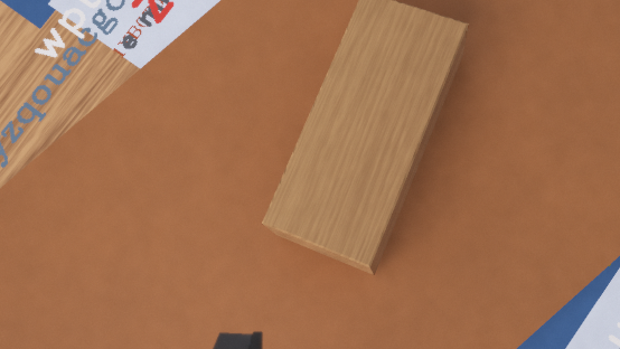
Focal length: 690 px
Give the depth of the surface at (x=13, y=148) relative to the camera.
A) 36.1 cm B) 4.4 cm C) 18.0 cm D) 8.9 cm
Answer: A
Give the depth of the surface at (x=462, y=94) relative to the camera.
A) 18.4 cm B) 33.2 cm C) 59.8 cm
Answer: B
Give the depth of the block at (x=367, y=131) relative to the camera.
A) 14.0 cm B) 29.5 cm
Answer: B
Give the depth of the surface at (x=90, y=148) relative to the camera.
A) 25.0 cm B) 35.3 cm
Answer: B
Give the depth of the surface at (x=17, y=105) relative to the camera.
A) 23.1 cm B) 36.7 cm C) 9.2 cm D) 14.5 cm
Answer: B
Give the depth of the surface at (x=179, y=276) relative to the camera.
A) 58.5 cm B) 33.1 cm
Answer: B
